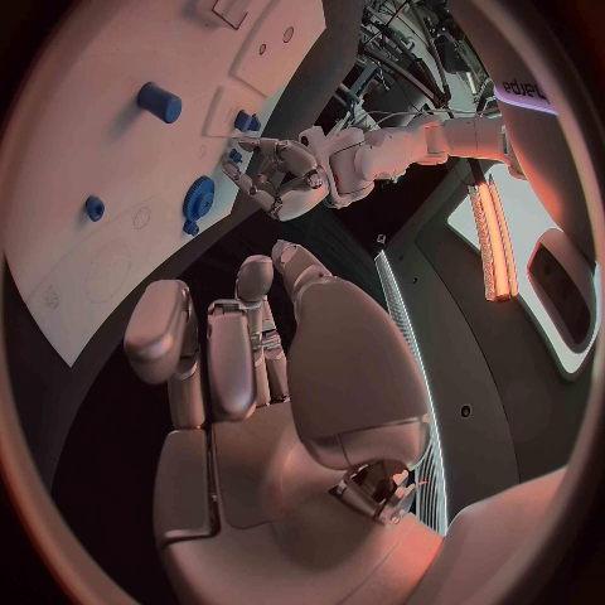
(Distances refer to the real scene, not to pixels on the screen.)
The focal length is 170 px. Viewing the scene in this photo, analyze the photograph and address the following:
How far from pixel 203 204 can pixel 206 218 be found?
0.08 m

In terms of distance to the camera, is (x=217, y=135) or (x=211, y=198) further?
(x=211, y=198)

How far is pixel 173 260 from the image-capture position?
25.9cm

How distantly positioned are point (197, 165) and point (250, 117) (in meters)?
0.09

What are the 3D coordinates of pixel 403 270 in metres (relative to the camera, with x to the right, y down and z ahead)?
(1.637, -0.393, 2.312)

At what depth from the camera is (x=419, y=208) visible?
8.161 ft

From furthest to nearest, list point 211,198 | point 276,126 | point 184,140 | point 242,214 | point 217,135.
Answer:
point 242,214 → point 276,126 → point 211,198 → point 217,135 → point 184,140

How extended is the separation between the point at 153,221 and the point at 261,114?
0.741 ft

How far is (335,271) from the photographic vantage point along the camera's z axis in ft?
5.46

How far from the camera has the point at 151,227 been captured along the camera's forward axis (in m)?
0.16

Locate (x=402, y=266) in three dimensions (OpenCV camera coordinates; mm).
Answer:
(1653, -450, 2366)

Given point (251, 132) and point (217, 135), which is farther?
point (251, 132)

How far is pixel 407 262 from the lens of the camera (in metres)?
2.31

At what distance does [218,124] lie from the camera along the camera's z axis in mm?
154

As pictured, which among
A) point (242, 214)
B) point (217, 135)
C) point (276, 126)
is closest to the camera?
point (217, 135)

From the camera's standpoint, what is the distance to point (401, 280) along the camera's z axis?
7.493ft

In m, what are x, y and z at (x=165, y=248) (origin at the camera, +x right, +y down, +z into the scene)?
(-0.204, -0.066, 0.210)

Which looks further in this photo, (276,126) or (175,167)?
(276,126)

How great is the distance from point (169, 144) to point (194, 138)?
3.9cm

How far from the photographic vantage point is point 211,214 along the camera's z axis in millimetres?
302

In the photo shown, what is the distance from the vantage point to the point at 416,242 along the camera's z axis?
7.508 ft

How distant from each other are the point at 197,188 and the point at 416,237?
10.089ft

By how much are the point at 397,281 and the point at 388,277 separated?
0.21 meters
